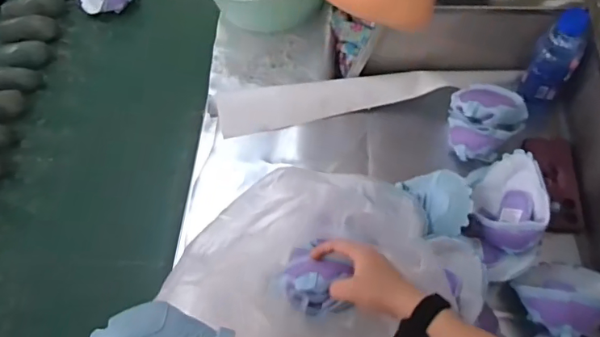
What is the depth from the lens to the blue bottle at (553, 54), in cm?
80.9
